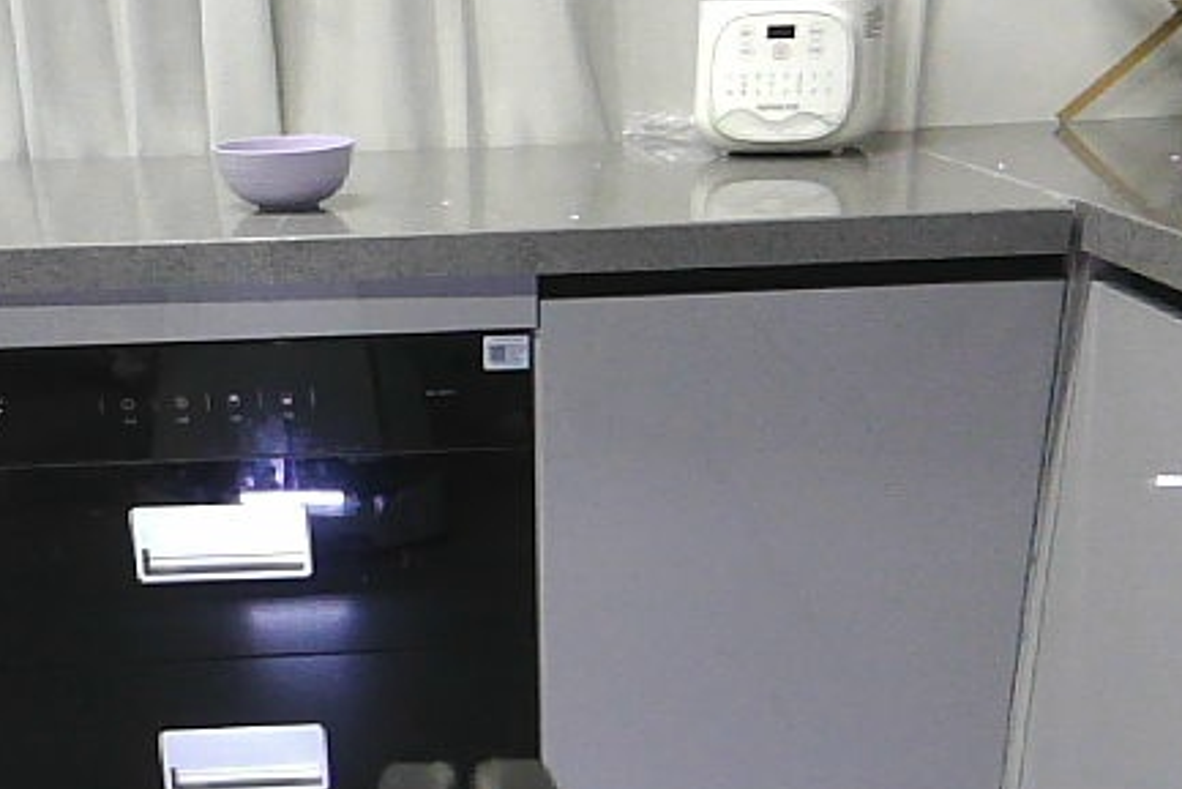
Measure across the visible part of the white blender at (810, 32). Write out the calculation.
True span ≈ 19.0 cm
Edges: (700, 32), (883, 32)
Span in pixels = 883 - 700 = 183 px
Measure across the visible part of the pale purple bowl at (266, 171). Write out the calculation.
True span ≈ 11.7 cm
Edges: (219, 171), (348, 171)
Span in pixels = 348 - 219 = 129 px
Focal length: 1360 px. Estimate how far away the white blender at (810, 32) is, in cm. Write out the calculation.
Depth = focal length × true span / span in pixels = 1360 × 19.0 / 183 = 141.2 cm
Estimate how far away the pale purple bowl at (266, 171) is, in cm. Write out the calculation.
Depth = focal length × true span / span in pixels = 1360 × 11.7 / 129 = 123.3 cm
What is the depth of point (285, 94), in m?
1.726
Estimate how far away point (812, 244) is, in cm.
114.6
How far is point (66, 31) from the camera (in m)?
1.691
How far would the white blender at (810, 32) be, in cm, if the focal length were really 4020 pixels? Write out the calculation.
Depth = focal length × true span / span in pixels = 4020 × 19.0 / 183 = 417.4 cm
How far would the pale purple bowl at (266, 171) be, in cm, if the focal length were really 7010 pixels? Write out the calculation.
Depth = focal length × true span / span in pixels = 7010 × 11.7 / 129 = 635.8 cm
